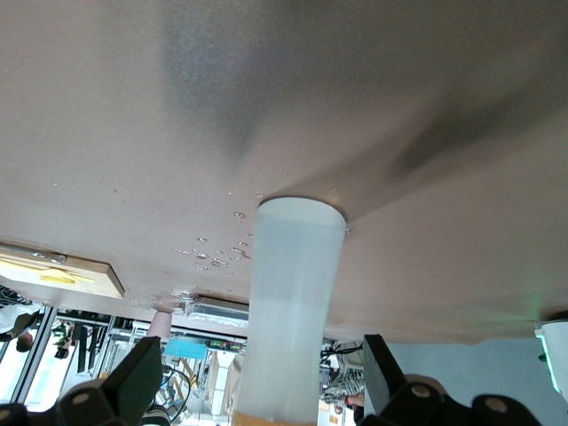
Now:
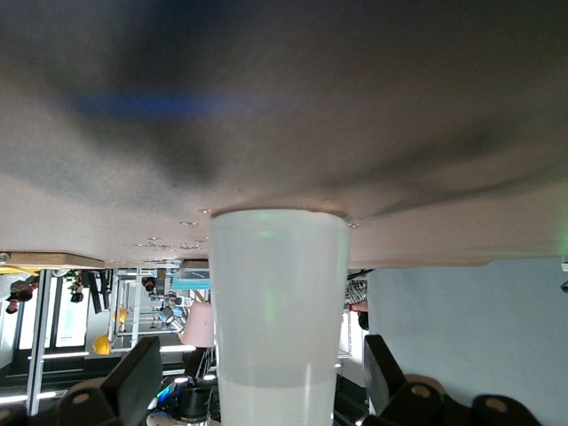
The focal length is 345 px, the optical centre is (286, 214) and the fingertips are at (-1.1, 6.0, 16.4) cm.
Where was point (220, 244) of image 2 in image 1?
[261, 235]
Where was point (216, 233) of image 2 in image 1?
[260, 222]
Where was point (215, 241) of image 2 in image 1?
[258, 232]
